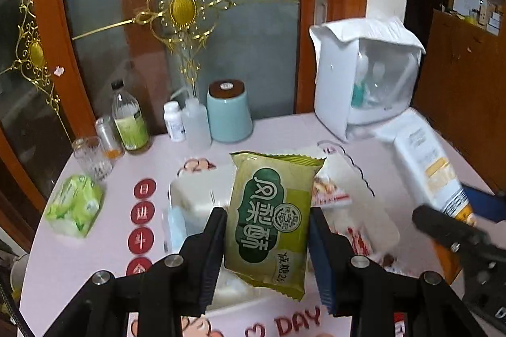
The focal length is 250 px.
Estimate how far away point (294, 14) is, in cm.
57.5
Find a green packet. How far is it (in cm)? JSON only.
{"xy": [267, 223], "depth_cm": 10.0}
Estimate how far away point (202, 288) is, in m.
0.069
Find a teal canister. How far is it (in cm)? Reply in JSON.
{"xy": [227, 104], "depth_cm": 55.6}
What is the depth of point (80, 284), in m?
0.316
